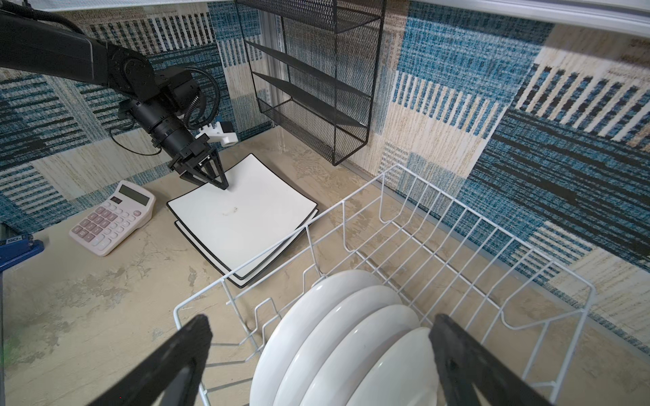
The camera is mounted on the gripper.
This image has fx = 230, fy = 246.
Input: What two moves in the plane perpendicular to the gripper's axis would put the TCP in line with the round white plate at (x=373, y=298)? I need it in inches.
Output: Move 2.2 in right and 4.0 in down.
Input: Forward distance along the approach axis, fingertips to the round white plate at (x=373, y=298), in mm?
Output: Around 104 mm to go.
